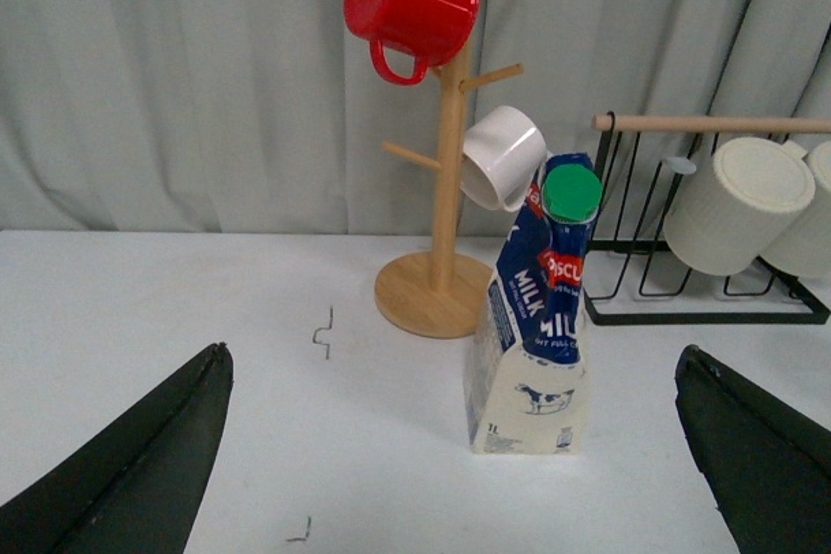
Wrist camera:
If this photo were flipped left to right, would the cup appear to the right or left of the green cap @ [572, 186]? right
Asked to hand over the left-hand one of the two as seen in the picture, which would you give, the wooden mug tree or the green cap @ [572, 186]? the wooden mug tree
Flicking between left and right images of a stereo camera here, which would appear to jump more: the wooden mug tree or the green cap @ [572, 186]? the green cap
